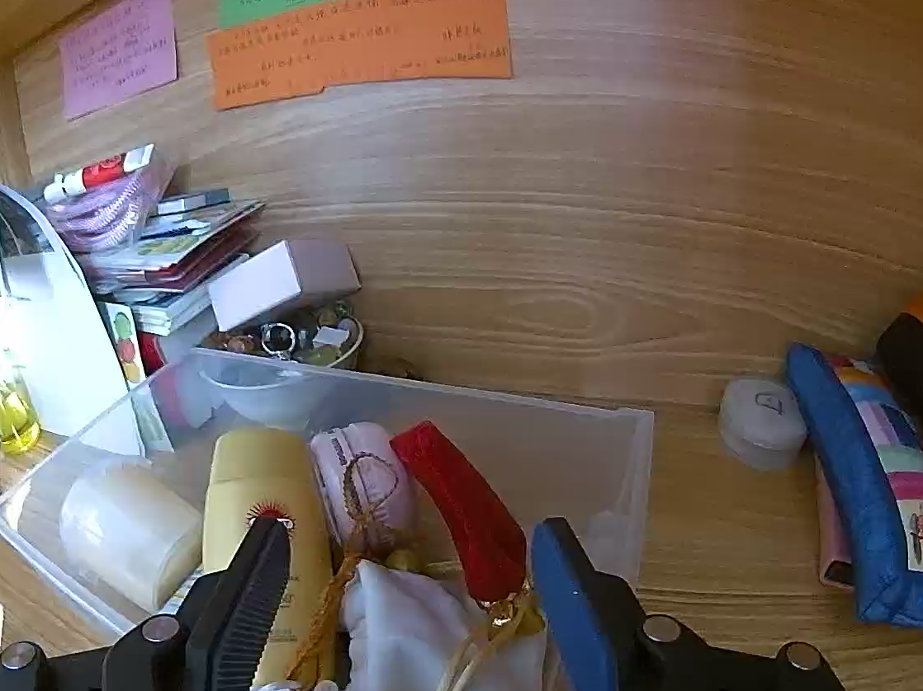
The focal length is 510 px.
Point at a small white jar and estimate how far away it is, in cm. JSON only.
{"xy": [763, 425], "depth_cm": 25.4}
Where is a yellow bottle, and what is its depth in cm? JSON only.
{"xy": [263, 500], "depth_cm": 18.2}
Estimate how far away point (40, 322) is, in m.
0.303
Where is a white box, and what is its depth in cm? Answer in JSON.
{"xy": [284, 281], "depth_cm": 28.5}
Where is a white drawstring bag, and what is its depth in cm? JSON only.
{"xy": [449, 673], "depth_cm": 12.2}
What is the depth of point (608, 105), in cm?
23.8
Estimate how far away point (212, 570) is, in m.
0.167
